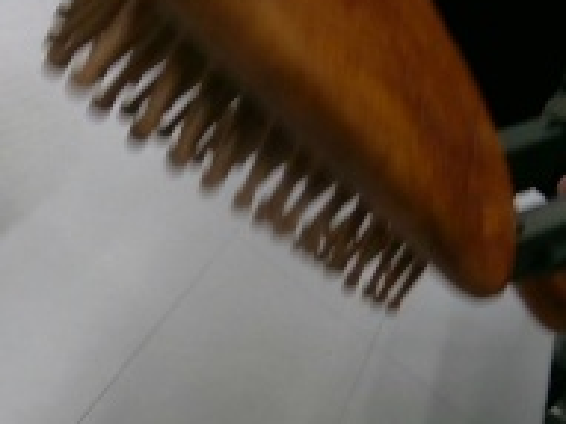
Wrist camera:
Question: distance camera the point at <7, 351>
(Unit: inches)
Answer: Depth: 9.2 in.

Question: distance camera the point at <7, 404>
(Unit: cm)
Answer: About 22.1 cm from the camera.

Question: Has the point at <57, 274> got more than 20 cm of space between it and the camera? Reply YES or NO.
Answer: YES

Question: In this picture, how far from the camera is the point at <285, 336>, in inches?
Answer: 12.2 in.

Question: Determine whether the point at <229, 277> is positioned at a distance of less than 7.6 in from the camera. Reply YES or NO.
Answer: NO

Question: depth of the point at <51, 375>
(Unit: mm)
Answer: Around 236 mm.

